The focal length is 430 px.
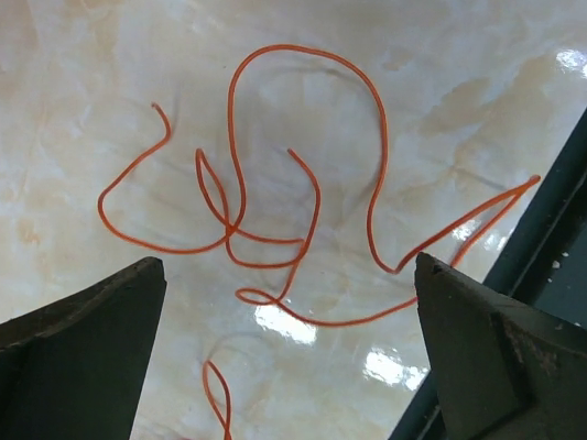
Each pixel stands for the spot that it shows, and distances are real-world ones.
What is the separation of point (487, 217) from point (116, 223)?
169mm

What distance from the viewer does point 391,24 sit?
166 millimetres

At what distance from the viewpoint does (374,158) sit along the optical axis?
0.587 ft

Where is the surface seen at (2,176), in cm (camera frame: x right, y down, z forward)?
(-14.8, -2.2, 21.3)

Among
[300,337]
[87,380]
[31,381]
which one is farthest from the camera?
[300,337]

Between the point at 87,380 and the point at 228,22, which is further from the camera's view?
the point at 228,22

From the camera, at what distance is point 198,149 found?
0.192m

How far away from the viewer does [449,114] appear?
0.170 m

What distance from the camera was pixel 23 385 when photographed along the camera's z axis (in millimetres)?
71

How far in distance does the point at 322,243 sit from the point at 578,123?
0.111 metres

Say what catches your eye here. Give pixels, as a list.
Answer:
- loose orange-red cable (229,237)

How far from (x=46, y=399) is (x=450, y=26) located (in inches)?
6.78

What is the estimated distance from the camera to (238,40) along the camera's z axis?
17.7 centimetres

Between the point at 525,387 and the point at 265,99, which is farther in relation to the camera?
the point at 265,99

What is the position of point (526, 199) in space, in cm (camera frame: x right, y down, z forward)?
(9.3, -0.8, 17.3)

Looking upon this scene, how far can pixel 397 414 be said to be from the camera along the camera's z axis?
0.205 m

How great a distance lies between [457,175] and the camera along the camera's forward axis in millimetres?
175

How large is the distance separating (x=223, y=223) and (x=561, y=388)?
15.1cm
